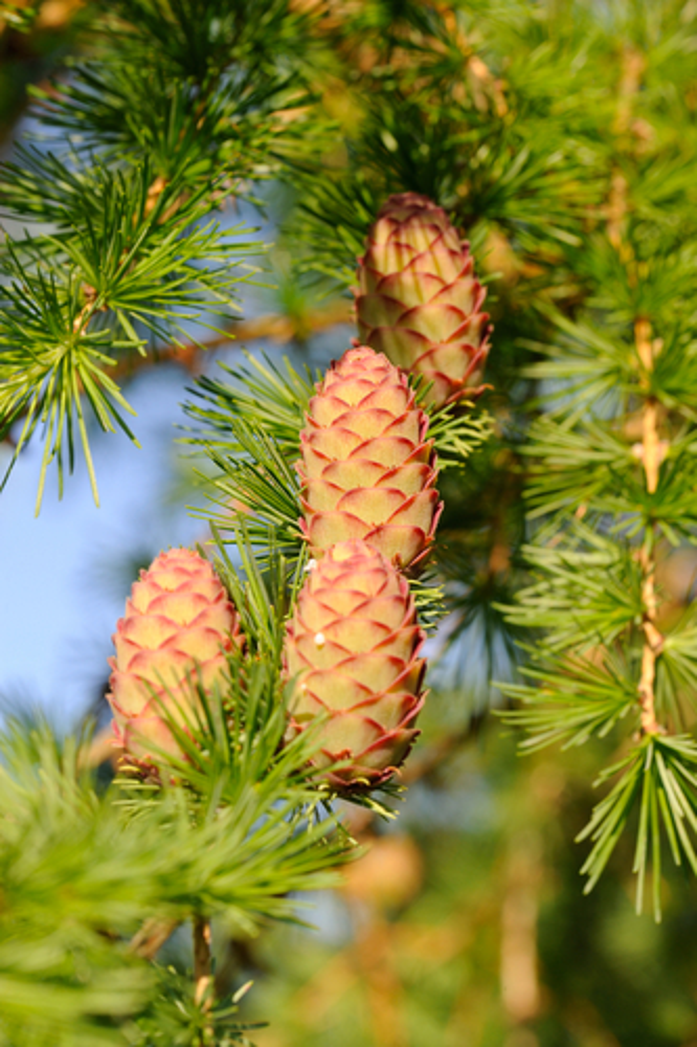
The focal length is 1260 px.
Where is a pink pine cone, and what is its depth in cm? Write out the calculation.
Pixel: (356, 664)
Edge pixels: (348, 543), (365, 786)
Apparent size = sqrt((365 - 348)^2 + (786 - 543)^2) = 244 px
Actual size ≈ 3.1 cm
Distance = focal length * actual size / apparent size = 1260 * 3.1 / 244 = 16.0 cm
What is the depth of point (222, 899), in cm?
14.2
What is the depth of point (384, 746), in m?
0.157
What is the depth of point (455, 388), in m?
0.202
